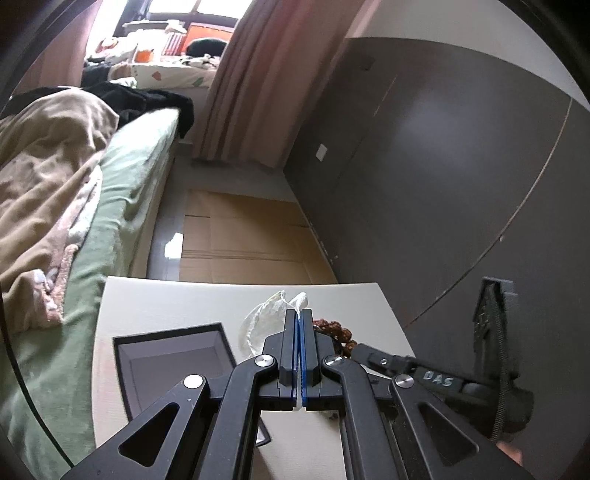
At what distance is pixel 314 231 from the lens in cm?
125.7

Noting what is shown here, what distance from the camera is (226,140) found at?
4.199 ft

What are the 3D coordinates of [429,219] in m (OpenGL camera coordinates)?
(0.434, 0.121, -0.647)

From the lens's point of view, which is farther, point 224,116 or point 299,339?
point 224,116

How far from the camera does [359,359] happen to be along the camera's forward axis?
0.601 feet

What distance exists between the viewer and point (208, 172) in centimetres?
131.2

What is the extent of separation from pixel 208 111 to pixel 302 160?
69.7cm

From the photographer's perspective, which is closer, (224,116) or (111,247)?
(111,247)

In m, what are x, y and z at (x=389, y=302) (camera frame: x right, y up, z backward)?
(0.341, -0.169, -0.775)

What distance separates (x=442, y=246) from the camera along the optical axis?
60.2 cm

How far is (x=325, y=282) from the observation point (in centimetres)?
102.2

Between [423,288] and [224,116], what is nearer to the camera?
[423,288]

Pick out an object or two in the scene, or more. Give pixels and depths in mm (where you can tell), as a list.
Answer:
- open box [173,356]: 192 mm
- clear plastic bag [271,310]

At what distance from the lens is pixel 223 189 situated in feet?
4.06

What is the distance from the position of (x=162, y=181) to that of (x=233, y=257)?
0.46 m

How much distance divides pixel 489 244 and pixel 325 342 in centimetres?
63.7

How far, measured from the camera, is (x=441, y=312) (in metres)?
0.58

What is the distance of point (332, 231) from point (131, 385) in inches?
41.58
